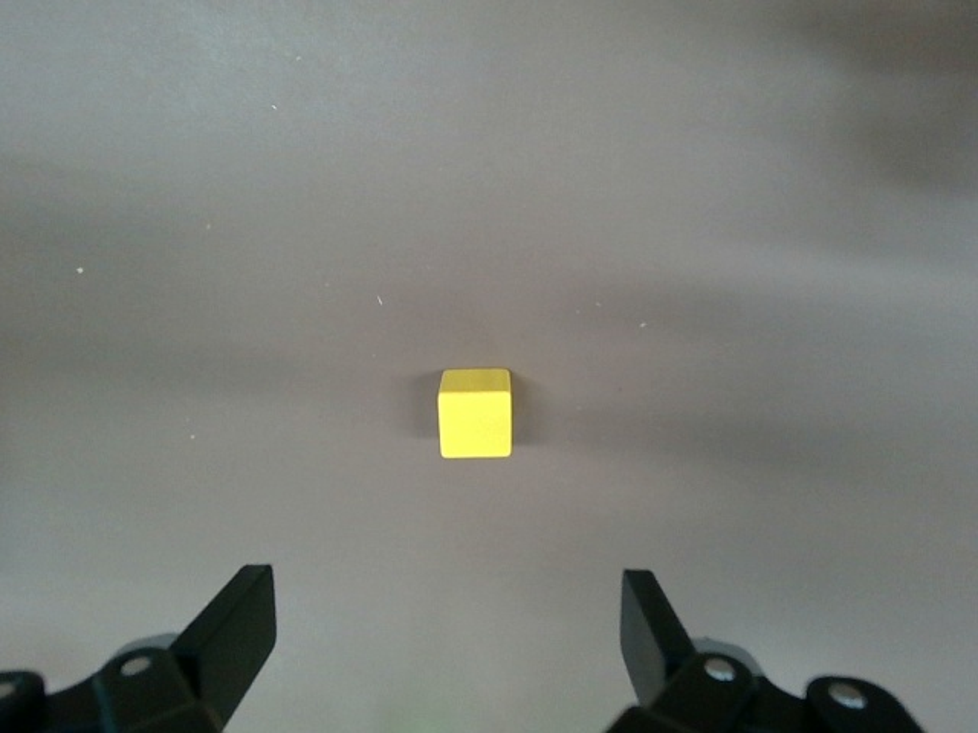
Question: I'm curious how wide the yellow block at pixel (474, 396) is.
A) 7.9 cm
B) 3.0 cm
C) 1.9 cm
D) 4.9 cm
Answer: D) 4.9 cm

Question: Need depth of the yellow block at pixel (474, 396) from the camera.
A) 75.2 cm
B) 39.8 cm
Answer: B) 39.8 cm

